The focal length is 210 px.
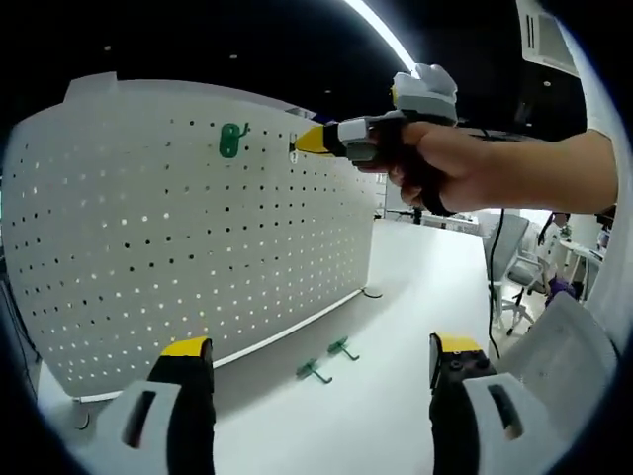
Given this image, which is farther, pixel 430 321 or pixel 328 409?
pixel 430 321

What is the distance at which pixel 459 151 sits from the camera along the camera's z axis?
0.437ft

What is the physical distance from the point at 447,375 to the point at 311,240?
12.58 inches

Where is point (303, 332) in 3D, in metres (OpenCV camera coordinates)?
(-0.030, 0.171, 0.368)

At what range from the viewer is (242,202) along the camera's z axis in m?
0.252

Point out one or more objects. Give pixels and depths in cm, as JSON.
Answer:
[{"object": "white perforated board", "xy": [230, 141], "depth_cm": 21.8}, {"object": "table", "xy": [315, 371], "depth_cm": 26.8}]

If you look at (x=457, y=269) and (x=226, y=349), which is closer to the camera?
(x=226, y=349)

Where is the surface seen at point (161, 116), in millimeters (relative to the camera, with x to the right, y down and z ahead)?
(-169, -135, 145)

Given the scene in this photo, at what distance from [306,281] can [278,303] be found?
0.067 meters

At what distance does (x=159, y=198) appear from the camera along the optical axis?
0.564 ft

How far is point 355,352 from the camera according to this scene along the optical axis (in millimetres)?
316

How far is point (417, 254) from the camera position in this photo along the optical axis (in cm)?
89.0

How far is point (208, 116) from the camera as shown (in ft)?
0.613

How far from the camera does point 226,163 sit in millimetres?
222

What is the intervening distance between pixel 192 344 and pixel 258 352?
259mm

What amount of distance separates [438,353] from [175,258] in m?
0.252

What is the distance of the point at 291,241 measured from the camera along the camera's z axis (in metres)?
0.328

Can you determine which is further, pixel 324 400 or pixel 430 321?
pixel 430 321
